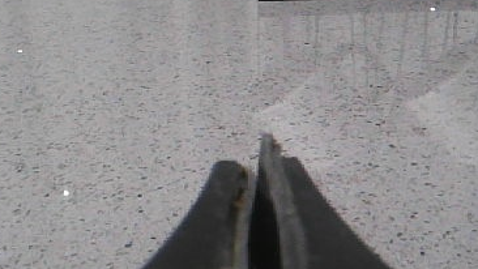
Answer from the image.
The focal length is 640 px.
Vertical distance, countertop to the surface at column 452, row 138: 0.000 m.
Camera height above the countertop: 0.164 m.
